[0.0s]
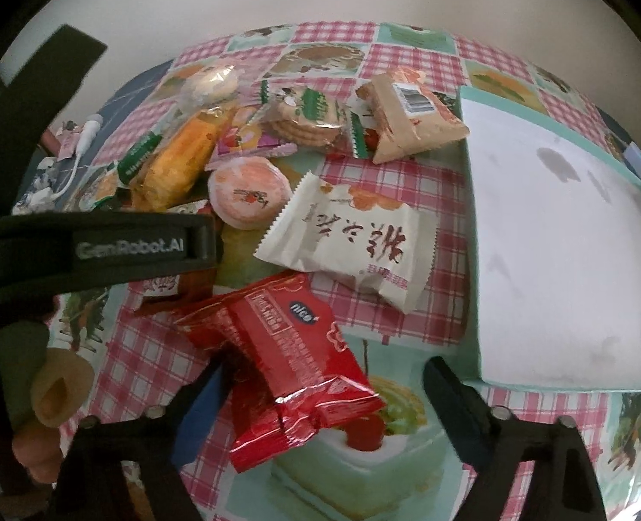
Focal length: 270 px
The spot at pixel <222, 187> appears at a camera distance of 14 cm.
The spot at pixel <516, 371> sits 10 cm from the camera.
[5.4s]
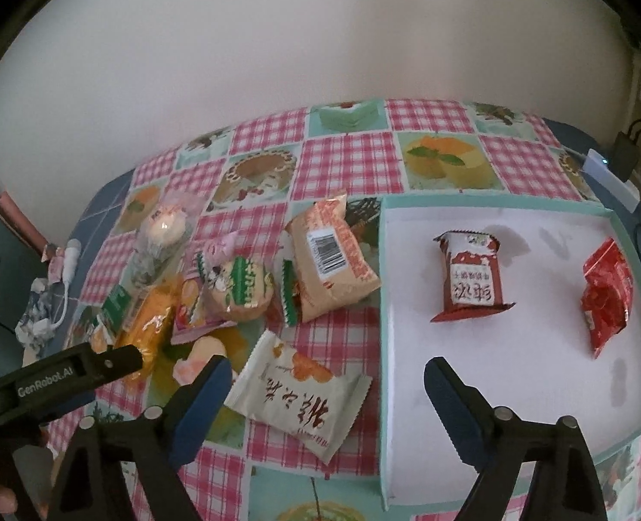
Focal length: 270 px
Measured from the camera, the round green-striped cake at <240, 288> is 19 cm away.
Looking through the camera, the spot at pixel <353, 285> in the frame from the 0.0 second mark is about 13 cm away.
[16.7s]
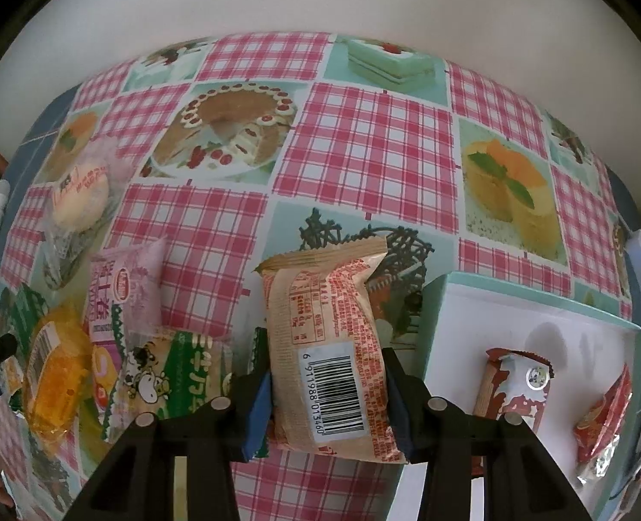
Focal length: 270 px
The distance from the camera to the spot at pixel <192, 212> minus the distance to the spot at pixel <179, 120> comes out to -3 cm.
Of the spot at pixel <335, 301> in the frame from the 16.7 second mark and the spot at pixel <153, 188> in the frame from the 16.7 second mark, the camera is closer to the spot at pixel <335, 301> in the frame from the 16.7 second mark.
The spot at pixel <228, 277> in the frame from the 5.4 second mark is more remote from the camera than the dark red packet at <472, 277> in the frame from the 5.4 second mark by 3 cm.
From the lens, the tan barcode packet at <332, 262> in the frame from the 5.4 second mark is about 18 cm away.
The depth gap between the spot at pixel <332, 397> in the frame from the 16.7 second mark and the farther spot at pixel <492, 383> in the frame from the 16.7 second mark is 2 cm.
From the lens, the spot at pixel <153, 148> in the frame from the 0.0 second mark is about 18 cm away.
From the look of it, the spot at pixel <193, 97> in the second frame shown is 40 cm from the camera.
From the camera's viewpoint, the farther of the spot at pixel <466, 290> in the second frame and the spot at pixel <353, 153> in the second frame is the spot at pixel <353, 153> in the second frame.
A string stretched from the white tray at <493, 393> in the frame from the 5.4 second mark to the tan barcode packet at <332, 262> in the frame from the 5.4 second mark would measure 15 cm.
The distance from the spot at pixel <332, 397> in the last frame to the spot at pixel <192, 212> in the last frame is 14 cm.
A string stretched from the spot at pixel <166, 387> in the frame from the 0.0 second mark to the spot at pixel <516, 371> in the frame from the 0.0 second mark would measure 20 cm.
